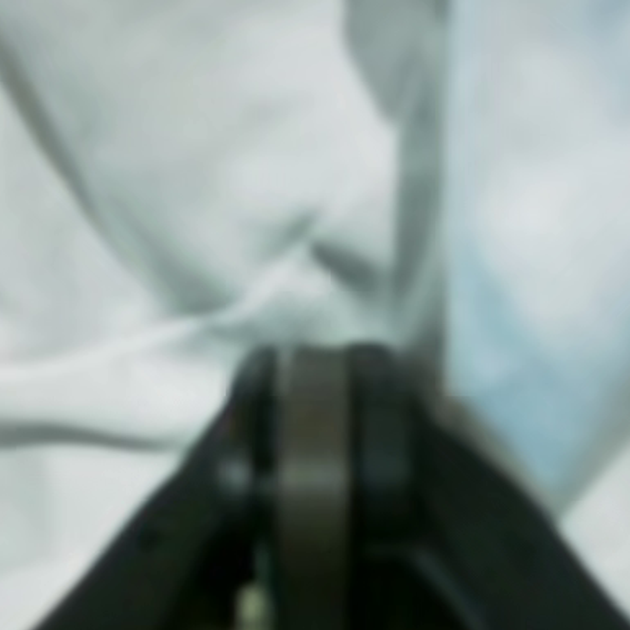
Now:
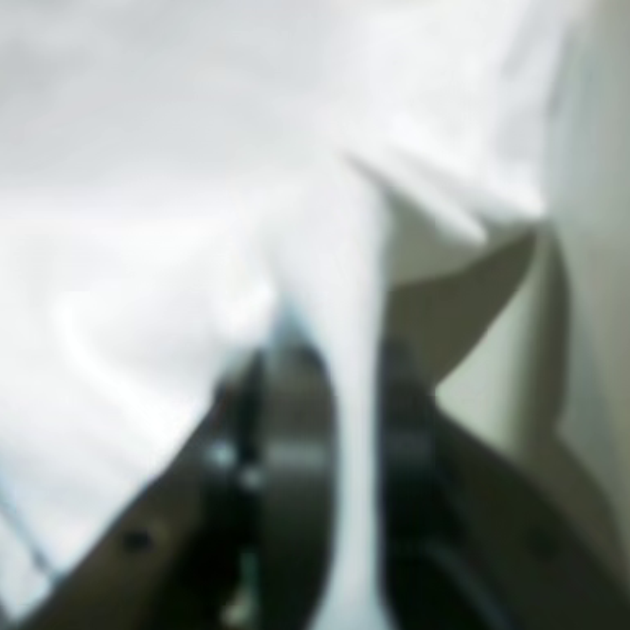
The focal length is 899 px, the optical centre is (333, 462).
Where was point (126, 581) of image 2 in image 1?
on the gripper
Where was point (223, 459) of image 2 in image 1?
on the gripper
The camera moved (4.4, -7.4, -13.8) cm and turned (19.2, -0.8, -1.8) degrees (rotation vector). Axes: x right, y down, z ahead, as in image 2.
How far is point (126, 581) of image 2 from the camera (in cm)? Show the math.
Same point in image 1: it moves with the camera, so can't triangulate
Depth ~ 7.8 cm
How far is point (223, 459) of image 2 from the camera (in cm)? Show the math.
Same point in image 1: it moves with the camera, so can't triangulate
Depth ~ 9.6 cm
